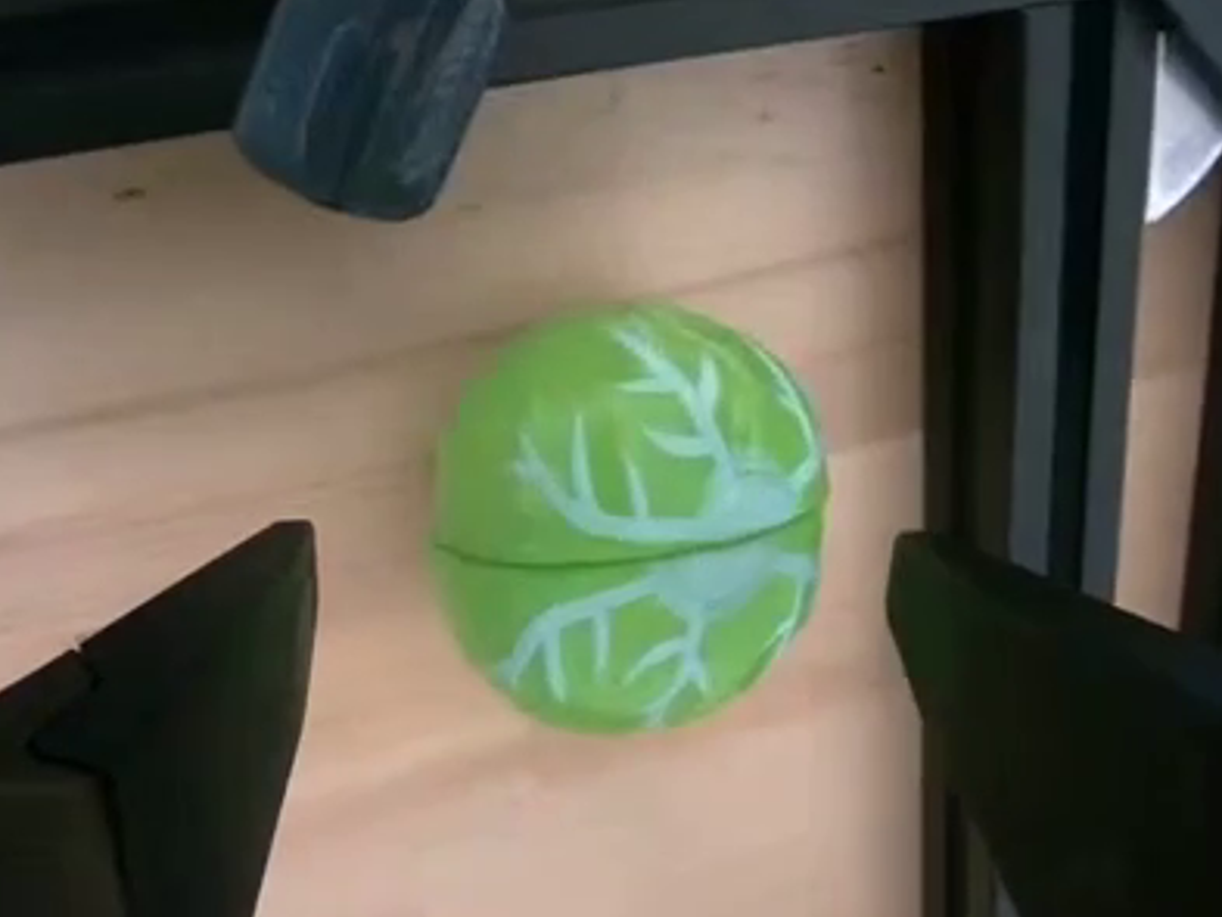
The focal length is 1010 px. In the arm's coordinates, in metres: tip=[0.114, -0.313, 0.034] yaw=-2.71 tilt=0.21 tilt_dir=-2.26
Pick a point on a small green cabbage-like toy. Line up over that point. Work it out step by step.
Small green cabbage-like toy: pixel (626, 517)
Where the gripper would land: (600, 569)
Gap right in the image ≈ 0.003 m
Gap up in the image ≈ 0.005 m
Image right, in the arm's axes = (cos(yaw), sin(yaw)) = (cos(-2.71), sin(-2.71)) = (-0.908, -0.418)
Image up, in the arm's axes = (-sin(yaw), cos(yaw)) = (0.418, -0.908)
Move = gap right · image right + gap up · image up = 0.003 · (-0.908, -0.418) + 0.005 · (0.418, -0.908) = (-0.001, -0.006) m
Target = tip + move = (0.114, -0.313) + (-0.001, -0.006) = (0.113, -0.319) m
Length of the move = √((-0.001)² + (-0.006)²) = 0.006 m
Lined up already (within 0.02 m)? 0.006 < 0.02, so yes
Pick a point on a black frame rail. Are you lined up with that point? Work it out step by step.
Black frame rail: pixel (1058, 299)
Where the gripper would land: (600, 569)
Gap right in the image ≈ 0.078 m
Gap up in the image ≈ 0.022 m
Image right, in the arm's axes = (cos(yaw), sin(yaw)) = (cos(-2.71), sin(-2.71)) = (-0.908, -0.418)
Image up, in the arm's axes = (-sin(yaw), cos(yaw)) = (0.418, -0.908)
Move = gap right · image right + gap up · image up = 0.078 · (-0.908, -0.418) + 0.022 · (0.418, -0.908) = (-0.062, -0.053) m
Target = tip + move = (0.114, -0.313) + (-0.062, -0.053) = (0.052, -0.366) m
Length of the move = √((-0.062)² + (-0.053)²) = 0.082 m
Lined up (within 0.02 m)? 0.082 ≥ 0.02, so no
